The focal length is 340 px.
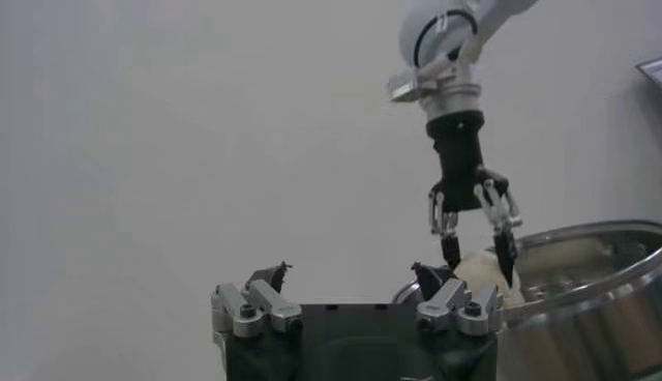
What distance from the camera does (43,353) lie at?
631 mm

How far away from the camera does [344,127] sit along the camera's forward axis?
0.762 metres

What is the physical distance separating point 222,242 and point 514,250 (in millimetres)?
536

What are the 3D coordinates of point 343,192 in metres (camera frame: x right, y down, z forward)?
(0.028, -0.009, 0.741)

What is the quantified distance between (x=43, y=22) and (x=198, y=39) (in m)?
0.300

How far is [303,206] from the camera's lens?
0.725m

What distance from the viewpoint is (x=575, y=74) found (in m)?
0.893

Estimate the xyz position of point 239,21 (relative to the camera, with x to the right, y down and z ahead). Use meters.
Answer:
(-0.204, -0.389, 0.757)

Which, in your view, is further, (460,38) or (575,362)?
(460,38)

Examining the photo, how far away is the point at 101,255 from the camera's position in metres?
0.665

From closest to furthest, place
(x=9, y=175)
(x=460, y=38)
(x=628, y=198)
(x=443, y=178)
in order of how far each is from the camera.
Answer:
(x=460, y=38)
(x=443, y=178)
(x=9, y=175)
(x=628, y=198)

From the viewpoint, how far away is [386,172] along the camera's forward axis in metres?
0.761

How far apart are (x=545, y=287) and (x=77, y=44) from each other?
95.8 cm

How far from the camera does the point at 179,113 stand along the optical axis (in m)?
0.713

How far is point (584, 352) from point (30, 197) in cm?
87.8

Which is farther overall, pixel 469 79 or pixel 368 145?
pixel 368 145

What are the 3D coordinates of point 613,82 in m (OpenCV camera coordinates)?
(0.760, -0.305, 0.909)

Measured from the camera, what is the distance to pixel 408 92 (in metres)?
0.384

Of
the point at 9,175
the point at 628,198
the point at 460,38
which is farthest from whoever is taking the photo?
the point at 628,198

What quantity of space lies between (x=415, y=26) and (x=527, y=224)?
612 mm

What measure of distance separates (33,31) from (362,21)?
691 mm

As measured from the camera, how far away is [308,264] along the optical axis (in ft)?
2.331

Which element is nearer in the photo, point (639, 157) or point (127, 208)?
point (127, 208)
